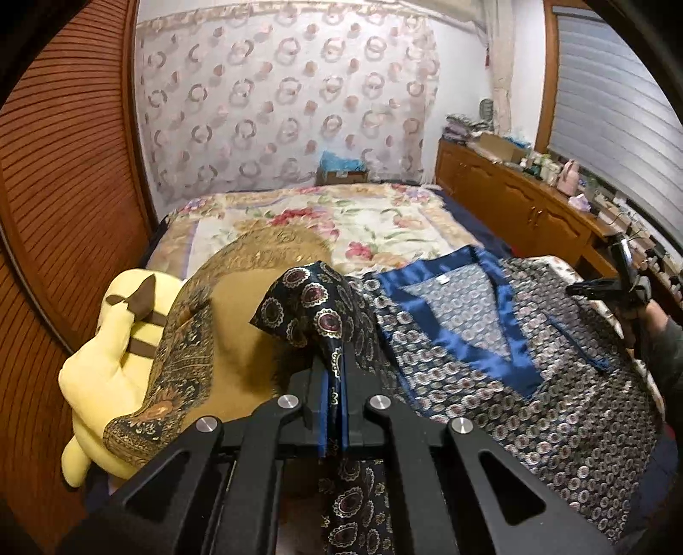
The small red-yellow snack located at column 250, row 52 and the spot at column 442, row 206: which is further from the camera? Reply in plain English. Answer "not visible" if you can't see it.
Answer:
not visible
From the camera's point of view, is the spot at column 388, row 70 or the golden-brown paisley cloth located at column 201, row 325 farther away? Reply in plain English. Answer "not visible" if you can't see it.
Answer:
Looks like the spot at column 388, row 70.
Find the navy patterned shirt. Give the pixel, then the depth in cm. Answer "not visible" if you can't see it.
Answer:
column 491, row 342, 26 cm
